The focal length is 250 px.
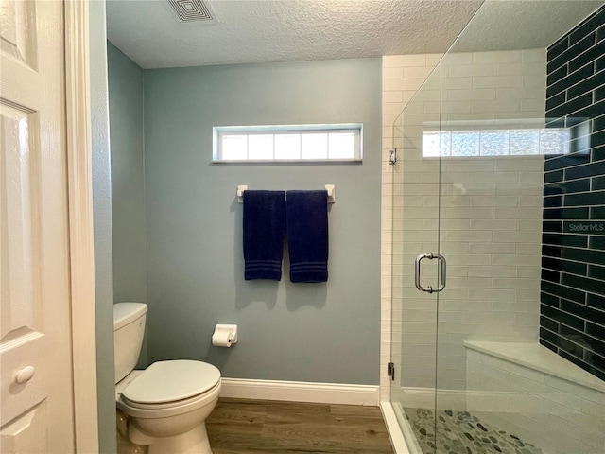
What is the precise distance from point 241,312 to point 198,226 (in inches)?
26.2

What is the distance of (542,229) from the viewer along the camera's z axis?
139 cm

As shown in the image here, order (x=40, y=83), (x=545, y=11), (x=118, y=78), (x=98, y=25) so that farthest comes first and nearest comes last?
(x=118, y=78) → (x=545, y=11) → (x=98, y=25) → (x=40, y=83)

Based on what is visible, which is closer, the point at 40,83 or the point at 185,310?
the point at 40,83

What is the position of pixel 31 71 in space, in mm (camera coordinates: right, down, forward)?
(-663, -381, 603)

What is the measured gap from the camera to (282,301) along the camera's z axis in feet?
5.50

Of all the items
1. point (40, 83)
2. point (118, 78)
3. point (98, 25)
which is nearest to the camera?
point (40, 83)

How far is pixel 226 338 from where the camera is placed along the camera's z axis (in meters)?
1.62

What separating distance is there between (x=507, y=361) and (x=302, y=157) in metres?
1.71

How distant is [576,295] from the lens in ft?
4.13

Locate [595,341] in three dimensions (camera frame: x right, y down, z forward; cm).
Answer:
(141, 56, 119)

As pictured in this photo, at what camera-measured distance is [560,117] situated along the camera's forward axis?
1306 mm

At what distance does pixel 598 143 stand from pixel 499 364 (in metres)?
1.23

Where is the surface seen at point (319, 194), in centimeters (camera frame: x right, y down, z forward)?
(11, -21, 159)

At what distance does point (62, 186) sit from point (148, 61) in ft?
4.66

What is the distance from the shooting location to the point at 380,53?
155 cm

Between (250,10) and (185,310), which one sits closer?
(250,10)

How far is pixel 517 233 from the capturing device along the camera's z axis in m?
1.44

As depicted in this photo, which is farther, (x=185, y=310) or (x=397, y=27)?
(x=185, y=310)

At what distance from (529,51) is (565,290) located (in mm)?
1315

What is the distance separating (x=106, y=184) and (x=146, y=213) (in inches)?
41.5

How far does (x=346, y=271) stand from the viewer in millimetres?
1649

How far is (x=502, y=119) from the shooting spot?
1.43 metres
